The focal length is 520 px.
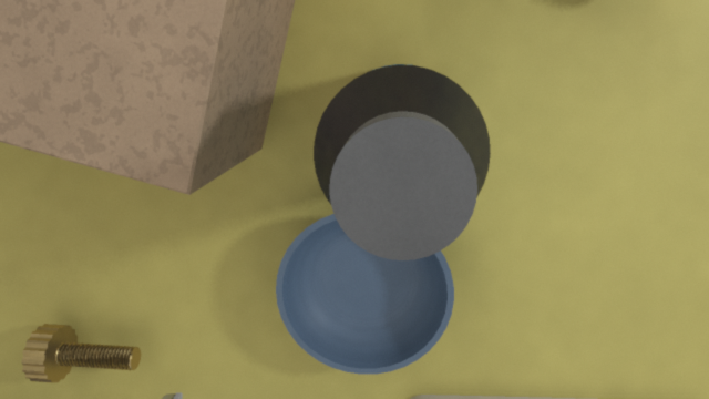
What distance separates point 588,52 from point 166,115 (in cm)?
17.8

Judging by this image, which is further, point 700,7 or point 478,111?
point 700,7

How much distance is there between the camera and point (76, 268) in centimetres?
27.3

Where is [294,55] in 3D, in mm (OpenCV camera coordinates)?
(-27, -65, 237)

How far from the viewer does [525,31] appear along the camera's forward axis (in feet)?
0.745

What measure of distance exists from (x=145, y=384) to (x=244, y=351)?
0.199ft

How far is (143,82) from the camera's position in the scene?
15.3 centimetres

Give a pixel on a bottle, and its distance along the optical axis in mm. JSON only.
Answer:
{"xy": [402, 160], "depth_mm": 105}

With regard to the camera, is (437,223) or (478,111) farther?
(478,111)

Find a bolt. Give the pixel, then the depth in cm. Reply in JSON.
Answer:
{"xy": [63, 351], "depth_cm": 26.4}

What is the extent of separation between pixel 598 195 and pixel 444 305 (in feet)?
0.288

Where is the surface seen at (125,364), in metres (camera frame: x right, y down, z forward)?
(-0.114, 0.082, 0.262)

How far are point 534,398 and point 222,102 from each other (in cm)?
21.5

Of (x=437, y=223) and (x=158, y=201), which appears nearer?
(x=437, y=223)

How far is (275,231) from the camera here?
0.259m

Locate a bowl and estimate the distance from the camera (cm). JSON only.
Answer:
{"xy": [361, 302], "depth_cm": 26.1}

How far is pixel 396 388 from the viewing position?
0.276 meters

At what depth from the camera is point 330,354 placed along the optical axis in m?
0.252

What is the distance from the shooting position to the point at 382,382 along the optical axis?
10.86 inches

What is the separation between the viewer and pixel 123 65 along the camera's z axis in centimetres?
15.2
